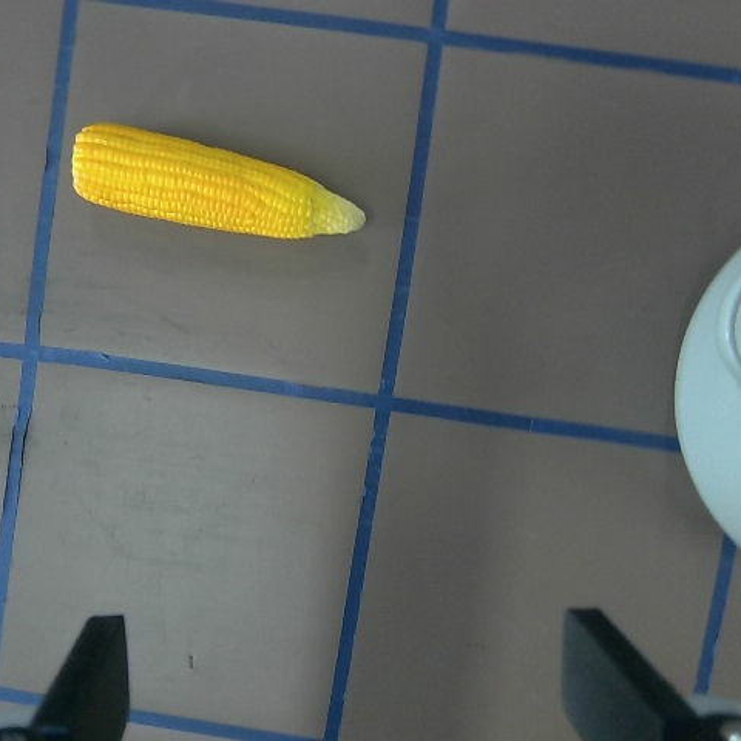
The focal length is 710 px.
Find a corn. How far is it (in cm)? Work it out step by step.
Location: (147, 173)
Edge pixels: (73, 157), (364, 221)
Span in pixels = sqrt((364 - 73)**2 + (221 - 157)**2) = 298 px
True span ~ 18.3 cm
Depth = focal length * true span / span in pixels = 710 * 18.3 / 298 = 43.6 cm
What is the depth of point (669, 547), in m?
0.47
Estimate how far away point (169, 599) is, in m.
0.49
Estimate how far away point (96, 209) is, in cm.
47.9
